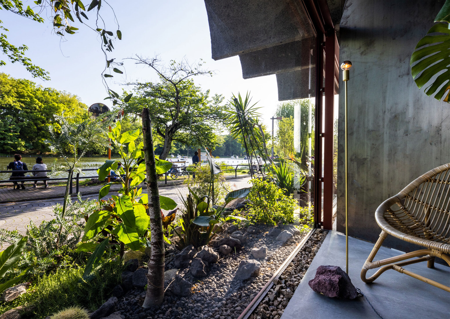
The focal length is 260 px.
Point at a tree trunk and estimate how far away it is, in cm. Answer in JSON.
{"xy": [154, 221], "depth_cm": 278.2}
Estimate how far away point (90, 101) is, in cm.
213.9
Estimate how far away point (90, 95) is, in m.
2.108
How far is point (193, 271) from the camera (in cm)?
325.6
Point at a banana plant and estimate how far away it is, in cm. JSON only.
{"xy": [128, 201], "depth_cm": 271.7}
